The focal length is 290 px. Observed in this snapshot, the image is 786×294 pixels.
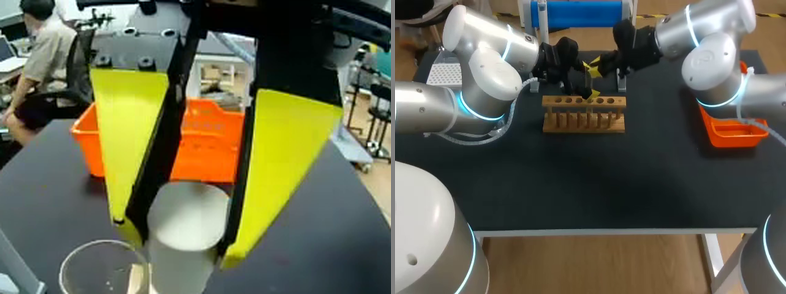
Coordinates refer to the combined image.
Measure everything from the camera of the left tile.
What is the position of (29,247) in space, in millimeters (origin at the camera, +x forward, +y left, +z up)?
(308, 206, -124)

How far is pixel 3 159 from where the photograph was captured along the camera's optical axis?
76.31 inches

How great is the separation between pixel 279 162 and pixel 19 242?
1.162 feet

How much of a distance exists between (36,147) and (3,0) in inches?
233.79

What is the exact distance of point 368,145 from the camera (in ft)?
7.97

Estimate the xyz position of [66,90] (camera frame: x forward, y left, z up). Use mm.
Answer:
(1479, 685, 332)

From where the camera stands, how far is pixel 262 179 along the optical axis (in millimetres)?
96

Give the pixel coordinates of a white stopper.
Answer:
(189, 252)

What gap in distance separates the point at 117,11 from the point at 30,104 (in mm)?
3727

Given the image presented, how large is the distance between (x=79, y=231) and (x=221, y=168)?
0.23 m

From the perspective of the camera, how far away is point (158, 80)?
0.374 feet

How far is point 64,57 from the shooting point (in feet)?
4.85

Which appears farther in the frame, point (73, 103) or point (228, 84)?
point (228, 84)

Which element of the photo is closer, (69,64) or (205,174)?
(205,174)

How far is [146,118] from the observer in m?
0.11

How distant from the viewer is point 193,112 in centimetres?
54.5

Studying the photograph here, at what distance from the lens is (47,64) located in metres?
1.42

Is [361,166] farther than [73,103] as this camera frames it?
Yes
